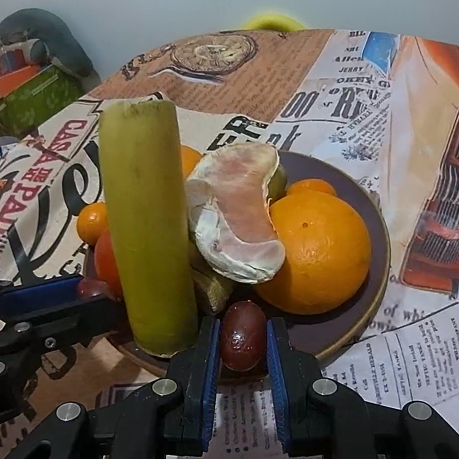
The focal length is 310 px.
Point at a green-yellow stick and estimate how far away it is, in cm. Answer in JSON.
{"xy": [140, 144], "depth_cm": 10.3}
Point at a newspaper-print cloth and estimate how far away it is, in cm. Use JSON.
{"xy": [429, 126], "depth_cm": 23.3}
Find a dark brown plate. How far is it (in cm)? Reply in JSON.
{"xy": [319, 336], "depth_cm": 14.2}
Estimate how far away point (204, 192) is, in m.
0.147
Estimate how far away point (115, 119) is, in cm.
10.0
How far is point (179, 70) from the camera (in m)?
0.372
